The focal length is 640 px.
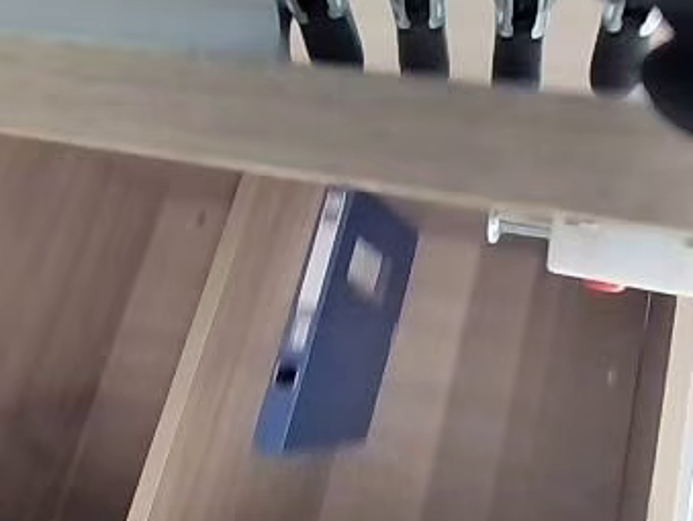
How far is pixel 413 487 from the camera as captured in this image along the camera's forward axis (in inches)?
24.01

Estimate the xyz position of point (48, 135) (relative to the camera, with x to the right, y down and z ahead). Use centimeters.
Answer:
(-7.1, -3.0, 16.6)

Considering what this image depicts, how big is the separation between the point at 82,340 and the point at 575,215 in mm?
639

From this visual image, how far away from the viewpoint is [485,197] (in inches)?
4.88

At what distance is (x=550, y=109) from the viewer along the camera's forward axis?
122 mm

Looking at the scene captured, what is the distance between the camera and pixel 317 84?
0.141 m

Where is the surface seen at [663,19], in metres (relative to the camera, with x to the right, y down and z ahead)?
(0.032, -0.024, 0.060)

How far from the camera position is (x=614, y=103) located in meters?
0.118

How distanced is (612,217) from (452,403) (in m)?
0.523

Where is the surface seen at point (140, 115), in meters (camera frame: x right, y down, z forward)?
(-0.047, -0.034, 0.157)

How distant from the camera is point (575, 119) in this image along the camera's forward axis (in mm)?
120

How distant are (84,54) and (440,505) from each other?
53.8 cm

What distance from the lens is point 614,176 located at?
116 mm

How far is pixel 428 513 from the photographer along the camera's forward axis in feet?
1.973

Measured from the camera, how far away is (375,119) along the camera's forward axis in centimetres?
13.5
